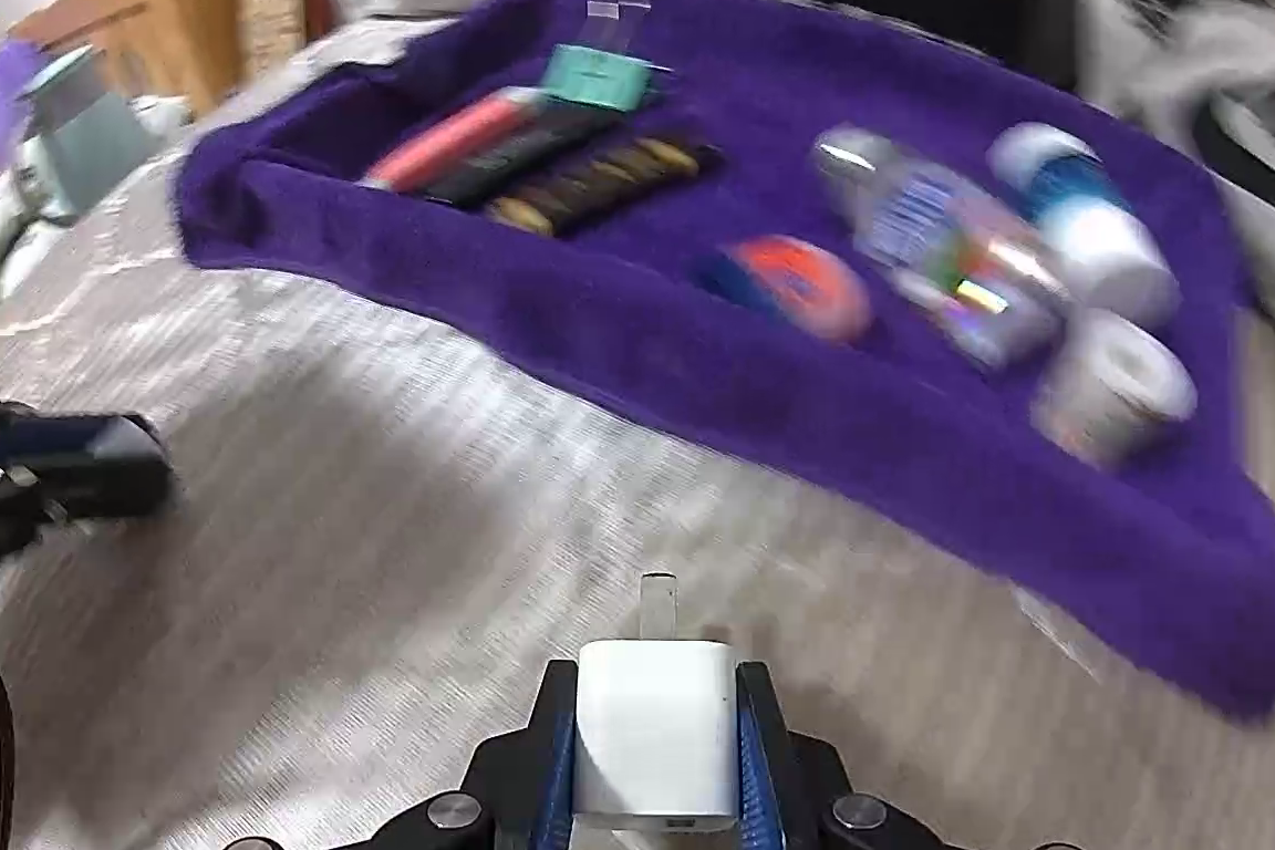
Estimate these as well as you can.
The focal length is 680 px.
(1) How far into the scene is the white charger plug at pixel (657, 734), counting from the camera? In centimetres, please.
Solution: Approximately 9.8 centimetres.
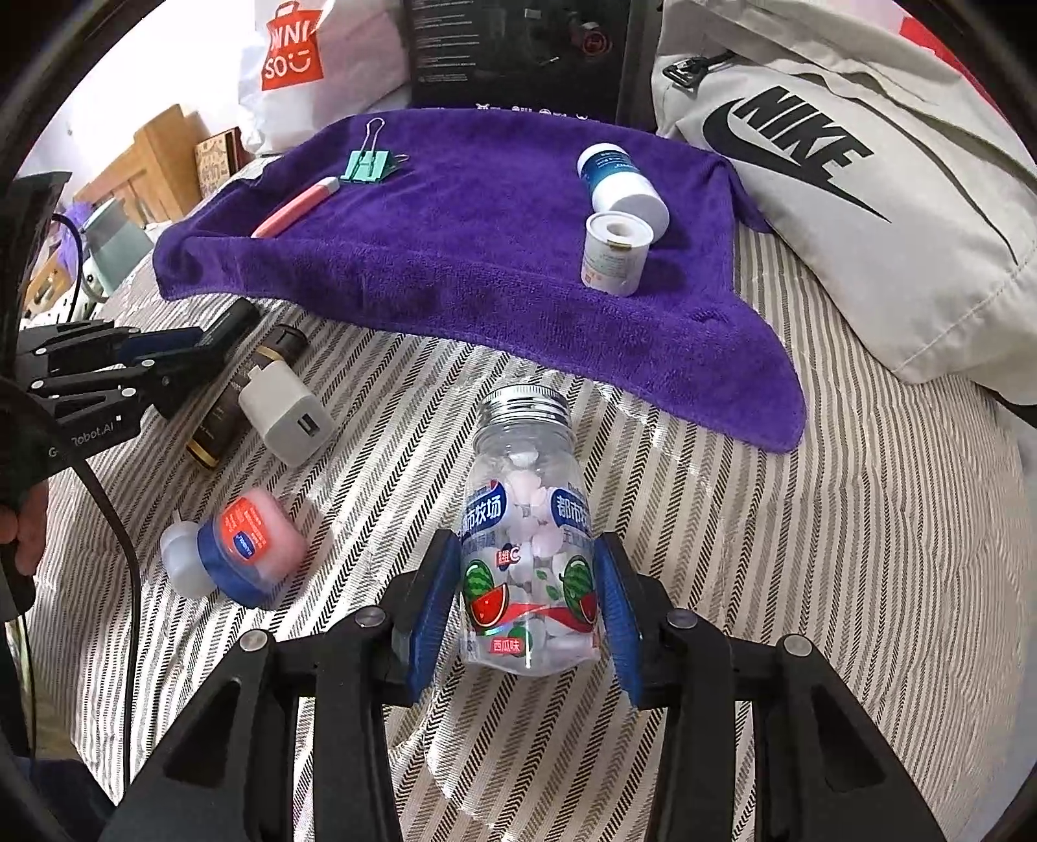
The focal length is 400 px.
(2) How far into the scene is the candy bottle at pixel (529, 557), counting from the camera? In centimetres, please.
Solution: Approximately 8.8 centimetres.
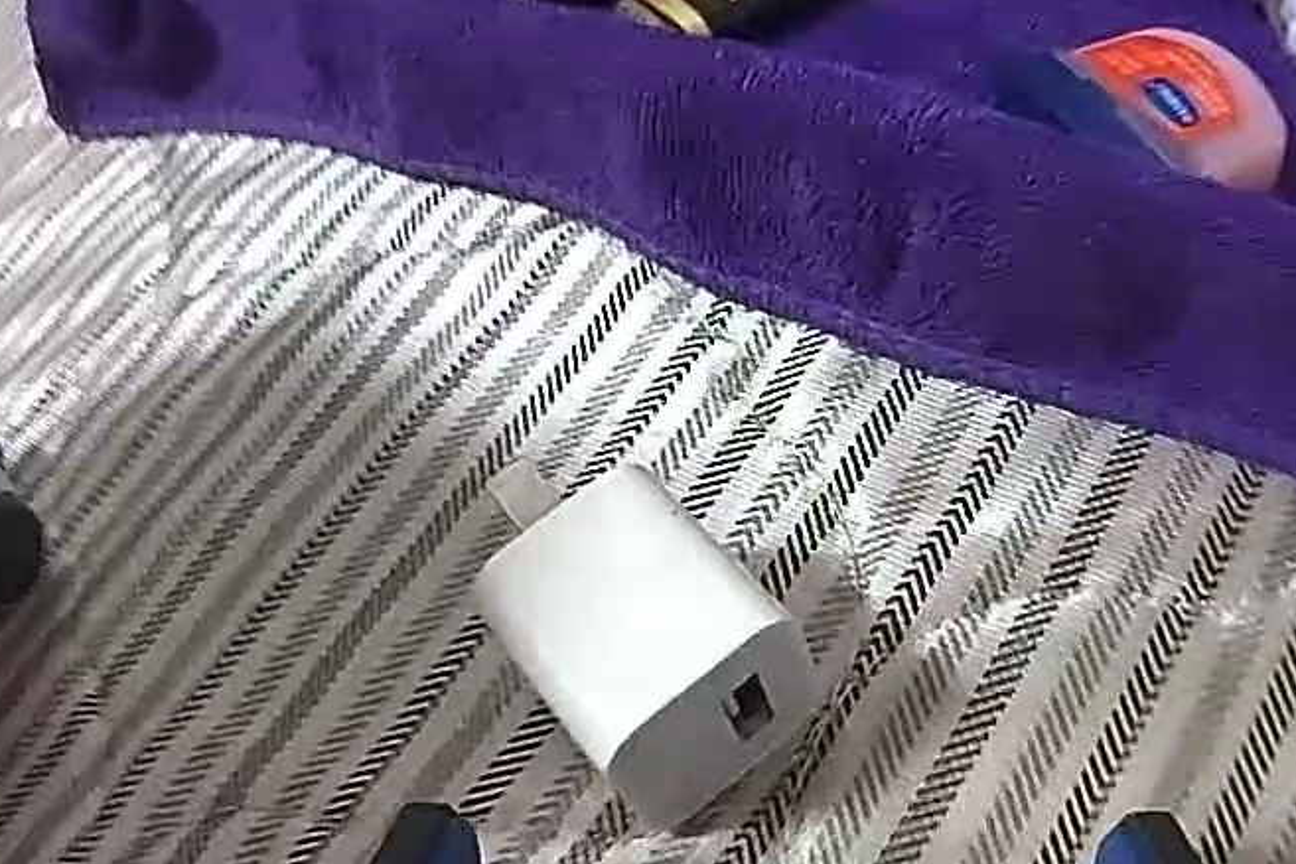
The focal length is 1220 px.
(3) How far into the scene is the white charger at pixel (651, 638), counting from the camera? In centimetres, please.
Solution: Approximately 12.3 centimetres.
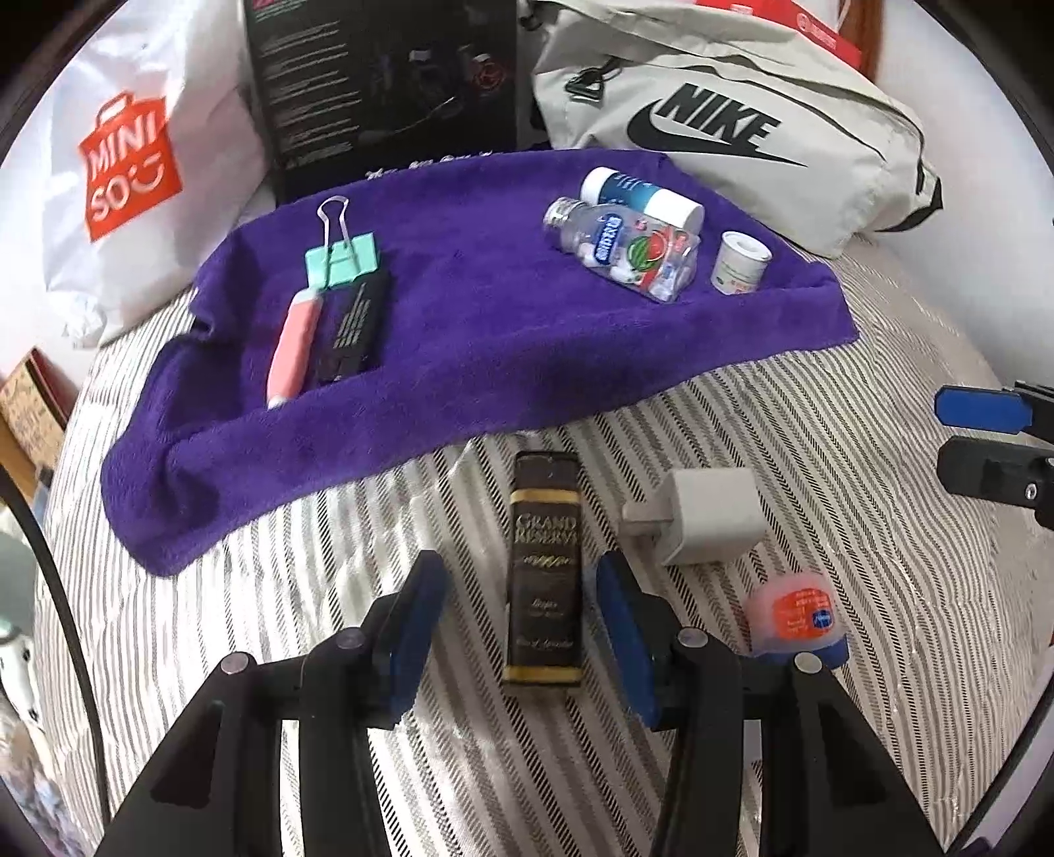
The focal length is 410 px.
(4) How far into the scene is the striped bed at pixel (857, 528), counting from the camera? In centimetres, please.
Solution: Approximately 12.7 centimetres.
